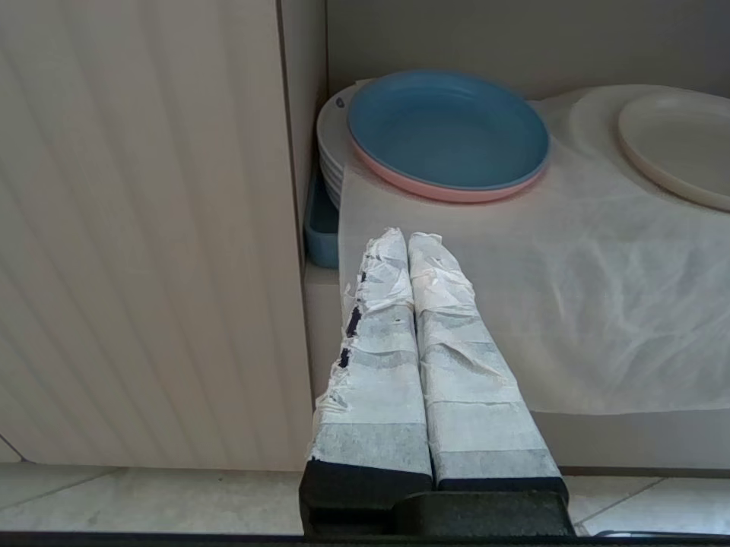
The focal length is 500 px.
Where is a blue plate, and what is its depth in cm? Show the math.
Position in the image: (445, 134)
Opposite edges: (347, 114), (546, 157)
Size in pixels = √((546 - 347)² + (157 - 114)²) = 204 px
Real size ≈ 22.5 cm
Depth = focal length · real size / size in pixels = 500 · 22.5 / 204 = 55.1 cm
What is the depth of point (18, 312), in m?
0.577
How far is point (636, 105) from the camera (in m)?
0.622
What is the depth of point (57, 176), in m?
0.432
